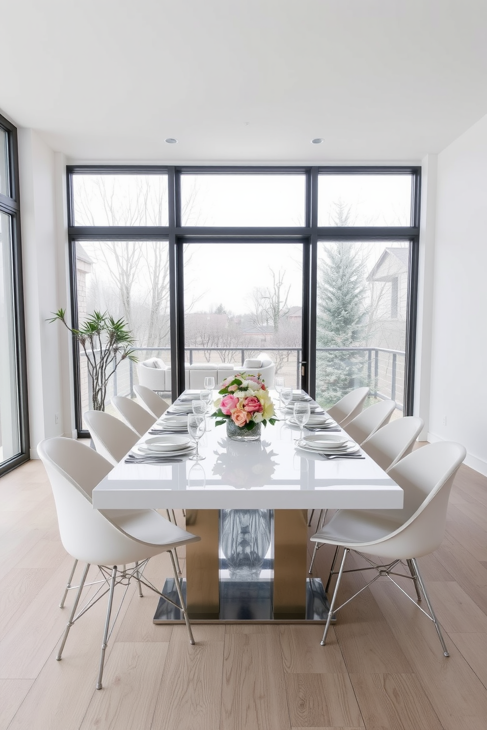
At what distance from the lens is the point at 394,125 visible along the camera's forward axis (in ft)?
13.9

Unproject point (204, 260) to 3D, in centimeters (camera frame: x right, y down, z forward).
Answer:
(-43, -118, 527)

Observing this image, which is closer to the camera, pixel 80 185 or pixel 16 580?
pixel 16 580

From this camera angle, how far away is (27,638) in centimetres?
192

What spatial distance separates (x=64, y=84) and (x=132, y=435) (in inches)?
109

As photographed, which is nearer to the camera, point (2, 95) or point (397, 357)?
point (2, 95)

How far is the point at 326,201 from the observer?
17.0ft

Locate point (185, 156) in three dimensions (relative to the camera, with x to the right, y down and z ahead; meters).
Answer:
(-0.61, -2.20, 4.94)

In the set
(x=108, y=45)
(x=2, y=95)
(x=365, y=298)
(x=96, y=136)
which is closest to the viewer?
(x=108, y=45)

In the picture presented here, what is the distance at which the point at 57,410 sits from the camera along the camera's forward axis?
16.3 ft

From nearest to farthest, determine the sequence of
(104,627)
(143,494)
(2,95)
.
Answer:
(143,494), (104,627), (2,95)

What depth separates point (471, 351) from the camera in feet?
14.0

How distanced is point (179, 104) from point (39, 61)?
42.2 inches

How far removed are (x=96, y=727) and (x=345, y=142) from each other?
4792mm

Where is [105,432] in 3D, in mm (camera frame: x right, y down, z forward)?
(-738, 363, 2498)

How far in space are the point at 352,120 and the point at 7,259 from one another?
3.33m

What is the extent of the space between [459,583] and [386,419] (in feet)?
3.15

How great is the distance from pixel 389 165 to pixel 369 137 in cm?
73

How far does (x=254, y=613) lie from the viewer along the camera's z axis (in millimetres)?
2072

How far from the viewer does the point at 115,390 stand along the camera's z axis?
5.42 metres

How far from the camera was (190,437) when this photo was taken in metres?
2.25

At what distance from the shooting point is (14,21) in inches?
111
